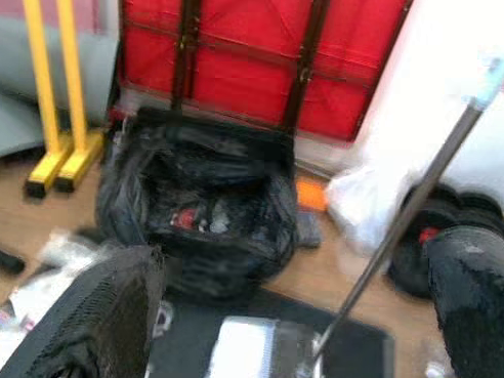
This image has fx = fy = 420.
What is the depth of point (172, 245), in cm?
98.4
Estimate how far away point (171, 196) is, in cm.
116.6
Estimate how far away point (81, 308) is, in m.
0.07
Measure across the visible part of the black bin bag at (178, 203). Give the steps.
Actual size ≈ 47.3 cm
Opposite edges: (100, 189), (295, 225)
Apparent size = √((295 − 100)² + (225 − 189)²) = 198 px
